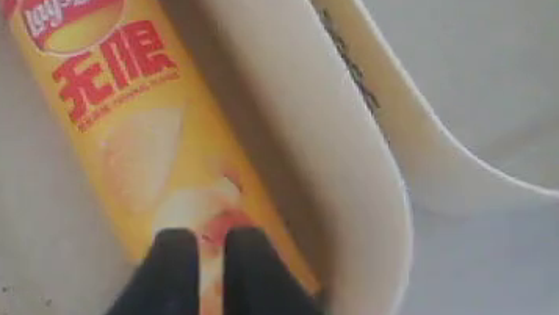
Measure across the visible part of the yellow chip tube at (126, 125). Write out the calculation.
True size ≈ 6.2 cm
Opposite edges: (77, 152), (206, 83)
Size in the image = sqrt((206 - 77)^2 + (152 - 83)^2) = 146 px
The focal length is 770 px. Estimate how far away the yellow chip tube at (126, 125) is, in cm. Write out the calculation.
Depth = focal length * true size / size in the image = 770 * 6.2 / 146 = 32.7 cm
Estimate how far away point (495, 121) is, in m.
0.389
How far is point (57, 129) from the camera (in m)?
0.402
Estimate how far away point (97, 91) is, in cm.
32.2
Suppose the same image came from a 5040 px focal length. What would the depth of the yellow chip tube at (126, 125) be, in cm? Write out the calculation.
Depth = focal length * true size / size in the image = 5040 * 6.2 / 146 = 214.0 cm
